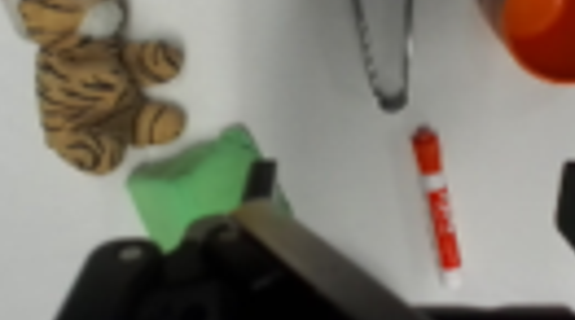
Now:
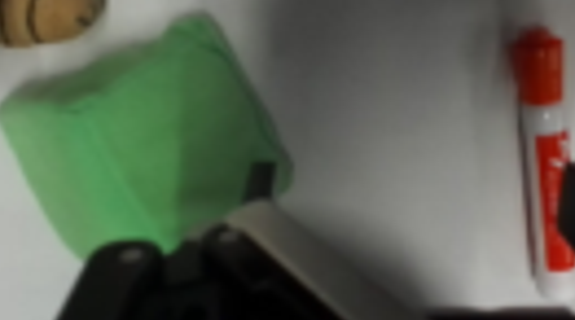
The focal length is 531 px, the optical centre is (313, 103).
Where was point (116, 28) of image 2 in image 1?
[192, 134]
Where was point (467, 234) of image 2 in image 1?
[395, 247]
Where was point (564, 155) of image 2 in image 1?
[444, 201]
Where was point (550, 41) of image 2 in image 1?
[431, 138]
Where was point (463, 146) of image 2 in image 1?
[388, 196]
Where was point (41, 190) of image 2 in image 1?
[151, 224]
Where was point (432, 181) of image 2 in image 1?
[372, 216]
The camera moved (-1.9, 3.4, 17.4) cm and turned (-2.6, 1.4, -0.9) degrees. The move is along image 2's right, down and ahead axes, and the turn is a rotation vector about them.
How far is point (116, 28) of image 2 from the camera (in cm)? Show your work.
Match in image 1: (192, 134)
Lens distortion: small
Without the rotation = (192, 134) rotated by (2.6, -1.4, 0.9) degrees = (178, 108)
Parallax in y = 108 − 28 = 80 px
Pixels from centre = 108 − 103 = 5 px
Depth = (focal length × move down − pixels from centre × move ahead) / parallax = (531 × 3.4 − 5 × 17.4) / 80 = (1805.4 − 87) / 80 = 1718.4 / 80 = 21.5 cm
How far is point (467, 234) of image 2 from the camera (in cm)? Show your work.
Match in image 1: (395, 247)
Lens distortion: small
Without the rotation = (395, 247) rotated by (2.6, -1.4, 0.9) degrees = (379, 222)
Parallax in x = 379 − 467 = -88 px
Pixels from centre = 379 − 313 = 66 px
Depth = (focal length × move right − pixels from centre × move ahead) / parallax = (531 × (-1.9) − 66 × 17.4) / (-88) = (-1008.9 − 1148.4) / (-88) = -2157.3 / (-88) = 24.5 cm
